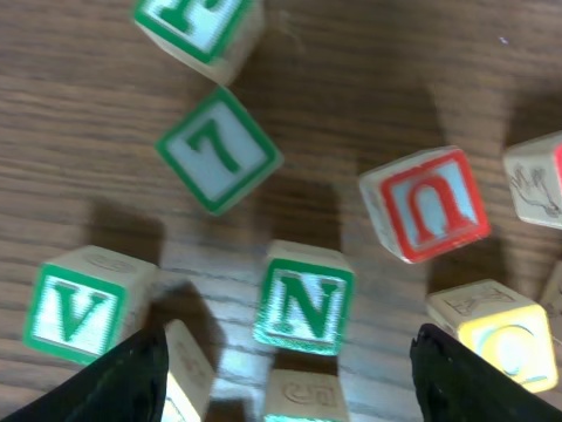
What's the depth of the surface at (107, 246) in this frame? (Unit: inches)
6.1 in.
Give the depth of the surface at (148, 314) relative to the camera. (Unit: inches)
6.2 in.
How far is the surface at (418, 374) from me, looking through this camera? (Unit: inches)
3.3 in.
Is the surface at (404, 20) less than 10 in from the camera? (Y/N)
Y.
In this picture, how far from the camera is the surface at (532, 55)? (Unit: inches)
5.7 in.
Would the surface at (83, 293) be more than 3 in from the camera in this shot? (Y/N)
Y.
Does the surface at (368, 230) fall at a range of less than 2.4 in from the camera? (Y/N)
N.
